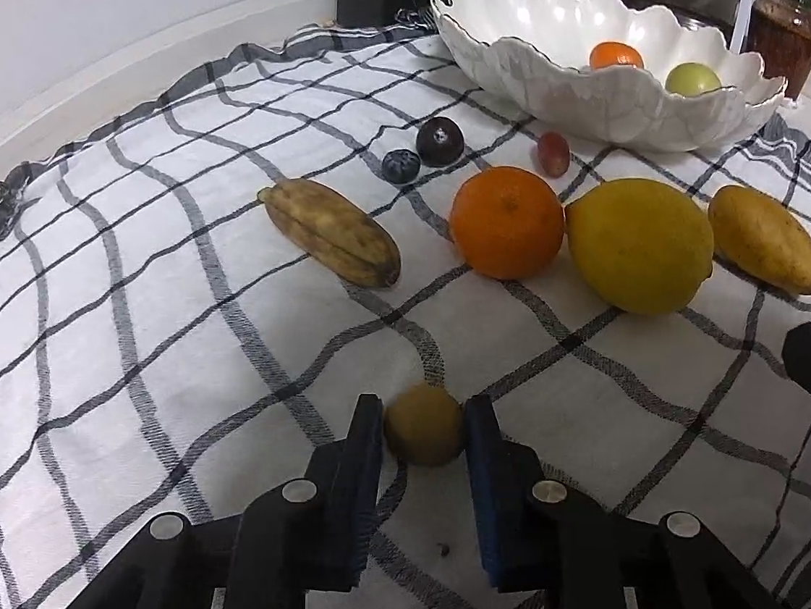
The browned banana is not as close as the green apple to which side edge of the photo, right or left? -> Right.
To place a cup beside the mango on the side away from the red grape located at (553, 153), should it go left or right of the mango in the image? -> Right.
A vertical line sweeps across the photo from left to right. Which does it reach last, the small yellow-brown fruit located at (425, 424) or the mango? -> The mango.
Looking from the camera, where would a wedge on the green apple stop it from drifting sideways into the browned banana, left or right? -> Left.
